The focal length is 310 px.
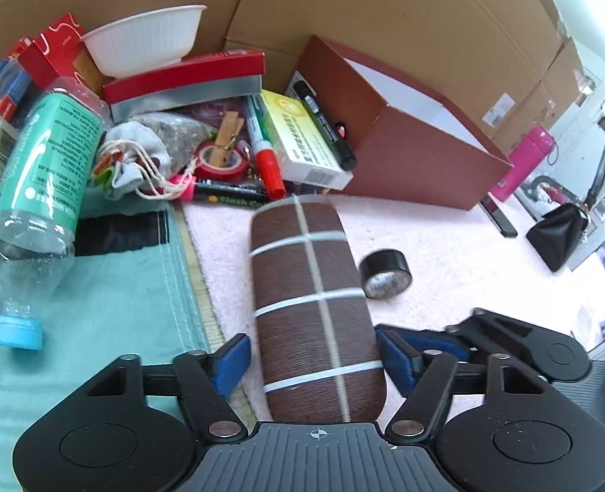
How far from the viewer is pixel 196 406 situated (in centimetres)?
6.7

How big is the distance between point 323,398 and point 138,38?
269mm

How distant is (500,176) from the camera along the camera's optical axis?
0.39 metres

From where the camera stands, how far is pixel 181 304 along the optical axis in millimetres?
177

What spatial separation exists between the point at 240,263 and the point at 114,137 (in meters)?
0.13

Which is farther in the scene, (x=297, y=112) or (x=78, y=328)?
(x=297, y=112)

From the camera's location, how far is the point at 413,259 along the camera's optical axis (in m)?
0.30

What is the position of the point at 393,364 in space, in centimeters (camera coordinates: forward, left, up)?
(11.4, -3.6, -4.7)

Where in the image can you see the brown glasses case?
(316, 310)

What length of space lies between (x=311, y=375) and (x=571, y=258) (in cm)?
82.8

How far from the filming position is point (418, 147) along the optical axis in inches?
11.11

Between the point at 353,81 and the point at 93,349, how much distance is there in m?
0.30

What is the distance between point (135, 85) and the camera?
0.677ft

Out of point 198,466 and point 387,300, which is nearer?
point 198,466

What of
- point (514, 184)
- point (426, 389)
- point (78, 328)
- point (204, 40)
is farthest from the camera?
point (514, 184)

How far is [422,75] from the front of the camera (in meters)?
0.43

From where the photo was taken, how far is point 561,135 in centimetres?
90.7

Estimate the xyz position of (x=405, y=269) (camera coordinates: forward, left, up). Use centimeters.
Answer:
(21.5, -7.4, -1.7)
